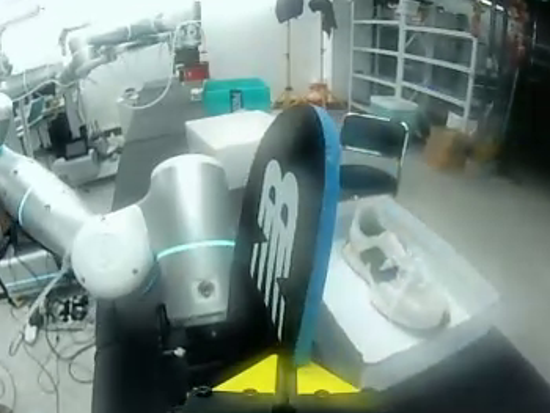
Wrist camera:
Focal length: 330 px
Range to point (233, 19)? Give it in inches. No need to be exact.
148 inches
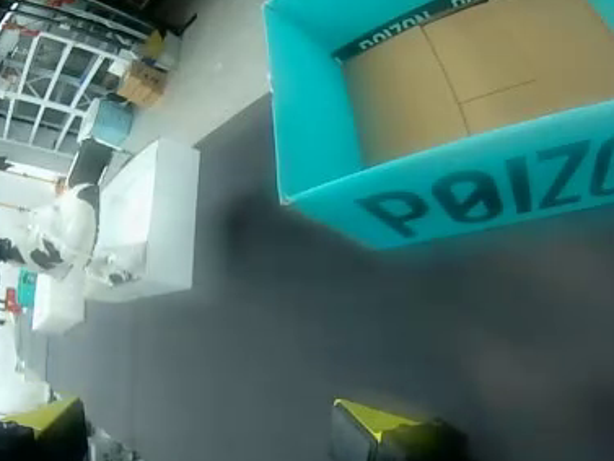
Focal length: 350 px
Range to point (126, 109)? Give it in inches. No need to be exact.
131 inches
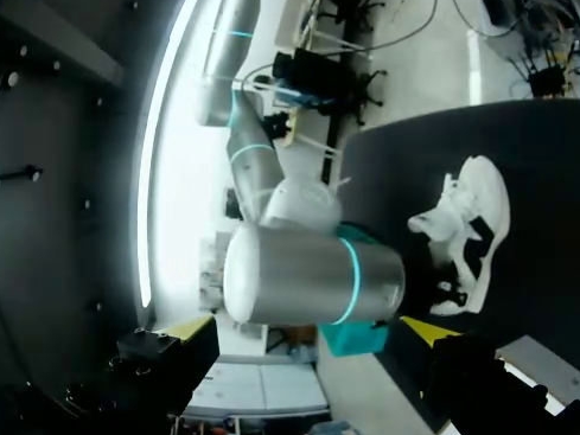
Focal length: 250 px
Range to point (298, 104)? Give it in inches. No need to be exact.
95 inches
